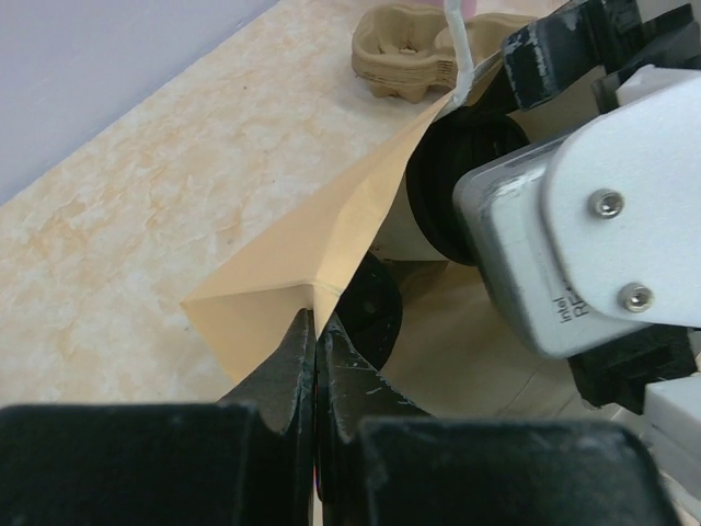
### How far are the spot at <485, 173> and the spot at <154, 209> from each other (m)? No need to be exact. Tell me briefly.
~0.48 metres

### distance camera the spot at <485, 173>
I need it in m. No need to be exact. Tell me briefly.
Roughly 0.11 metres.

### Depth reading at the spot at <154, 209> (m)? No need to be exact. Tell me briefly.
About 0.51 metres from the camera.

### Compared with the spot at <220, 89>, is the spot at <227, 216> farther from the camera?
No.

